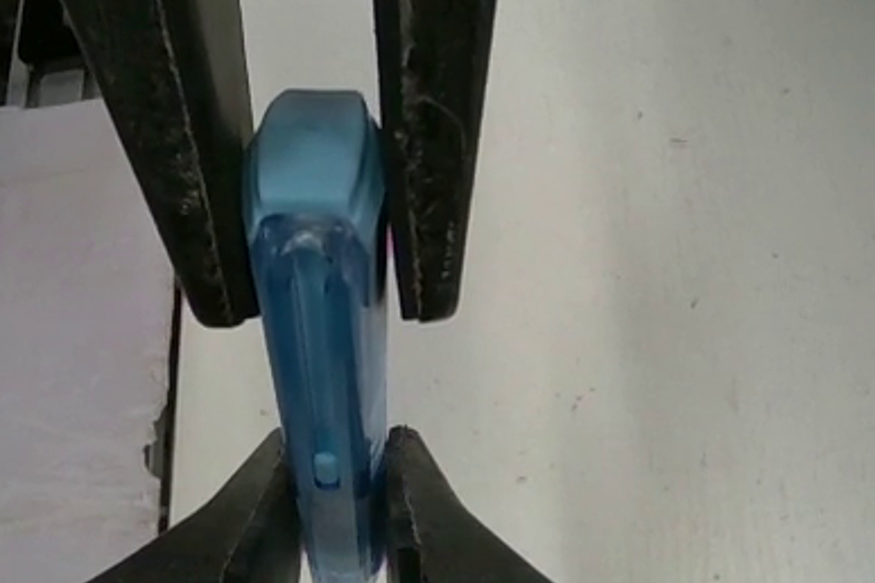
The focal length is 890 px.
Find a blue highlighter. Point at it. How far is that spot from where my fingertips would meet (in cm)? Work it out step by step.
Where the fingertips would meet: at (347, 448), depth: about 14.9 cm
Blue highlighter: at (317, 172), depth: about 8.5 cm
Forward = object depth - fingertip depth = 8.5 - 14.9 = -6.4 cm
Right of the fingertips: about 0.0 cm
Down from the fingertips: about -3.4 cm
Distance = sqrt(forward^2 + right^2 + down^2) = sqrt((-6.4)^2 + 0.0^2 + (-3.4)^2) = 7.2 cm
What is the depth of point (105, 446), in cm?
35.3
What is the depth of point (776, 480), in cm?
29.8
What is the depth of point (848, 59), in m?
0.339
